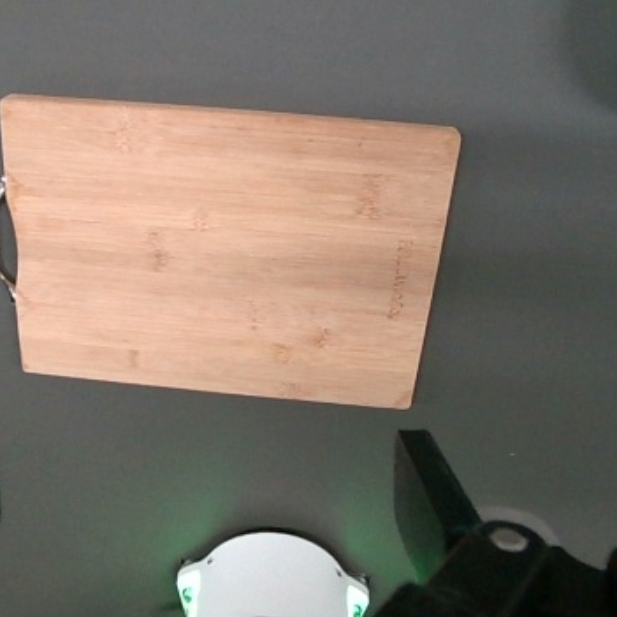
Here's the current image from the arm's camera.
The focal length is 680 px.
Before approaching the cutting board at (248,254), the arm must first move 1.6 cm right and 0.4 cm up.
